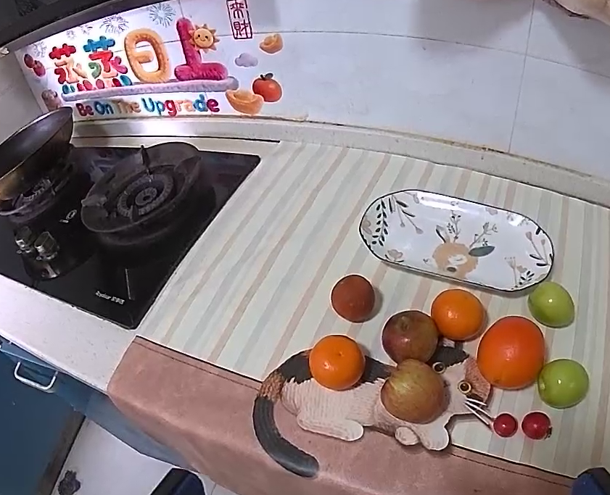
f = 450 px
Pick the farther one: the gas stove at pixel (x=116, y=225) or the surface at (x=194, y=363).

The gas stove at pixel (x=116, y=225)

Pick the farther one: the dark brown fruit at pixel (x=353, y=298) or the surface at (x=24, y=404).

The surface at (x=24, y=404)

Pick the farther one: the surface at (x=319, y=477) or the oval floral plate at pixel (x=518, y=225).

The oval floral plate at pixel (x=518, y=225)

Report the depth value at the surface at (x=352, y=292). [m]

Around 0.540 m

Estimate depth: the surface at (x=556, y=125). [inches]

Around 24.0 in

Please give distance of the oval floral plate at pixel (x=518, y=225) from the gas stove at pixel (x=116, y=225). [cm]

Around 67.1 cm

